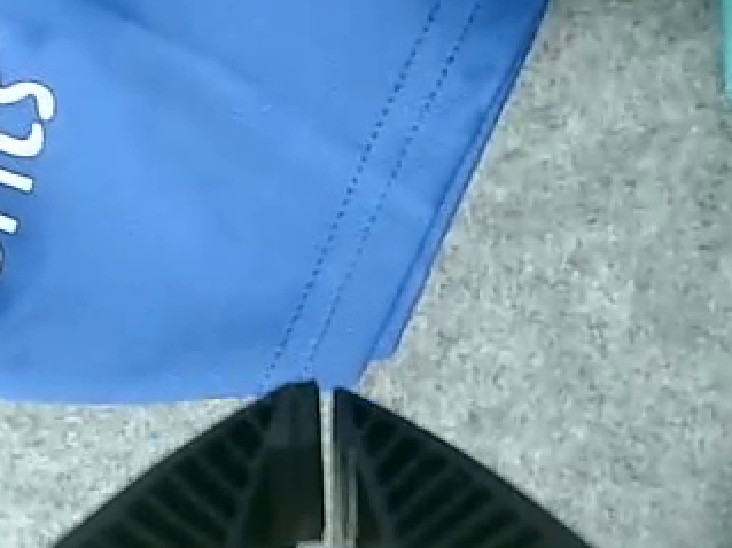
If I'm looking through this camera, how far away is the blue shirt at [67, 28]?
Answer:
I'd say 188 millimetres.
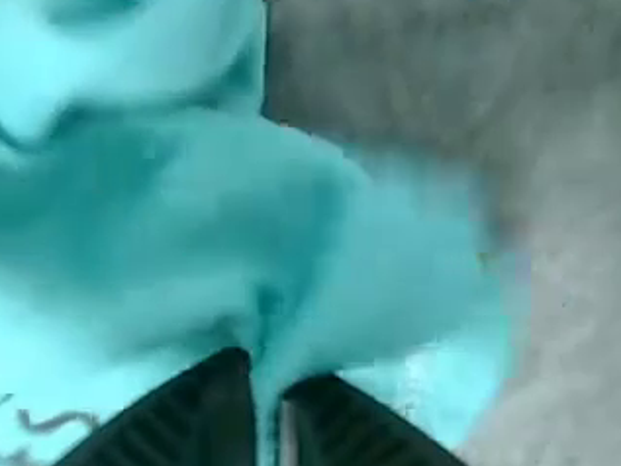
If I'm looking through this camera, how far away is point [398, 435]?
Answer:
I'd say 110 millimetres.
